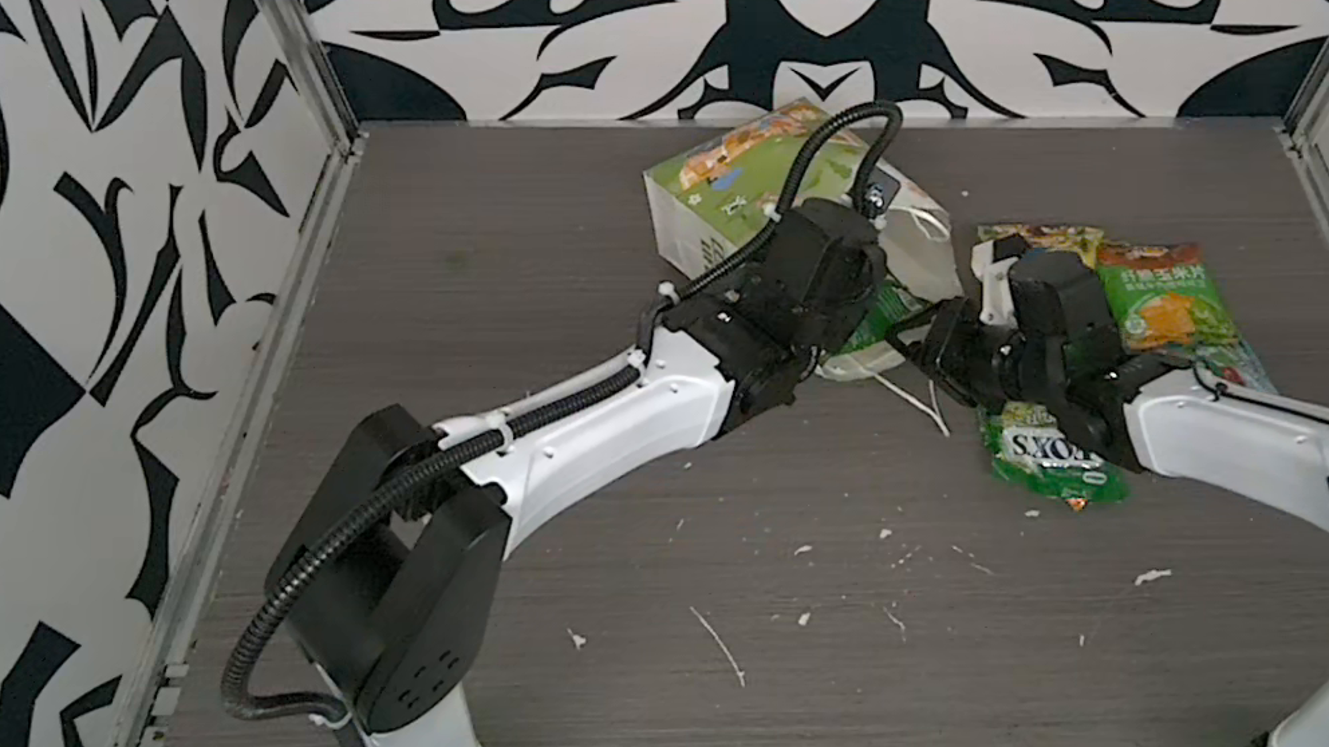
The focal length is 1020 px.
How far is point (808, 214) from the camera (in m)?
0.670
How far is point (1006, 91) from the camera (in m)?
1.253
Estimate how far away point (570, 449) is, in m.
0.523
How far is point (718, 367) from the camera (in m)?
0.606
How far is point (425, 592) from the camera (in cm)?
45.0
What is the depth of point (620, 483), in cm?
57.3
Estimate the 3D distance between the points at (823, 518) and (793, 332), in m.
0.328
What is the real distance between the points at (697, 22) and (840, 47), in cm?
16.9
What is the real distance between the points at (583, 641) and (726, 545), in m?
0.145
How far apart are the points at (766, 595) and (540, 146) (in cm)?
62.3
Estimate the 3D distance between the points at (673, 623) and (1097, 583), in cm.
37.0
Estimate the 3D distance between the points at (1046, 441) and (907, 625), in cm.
21.0
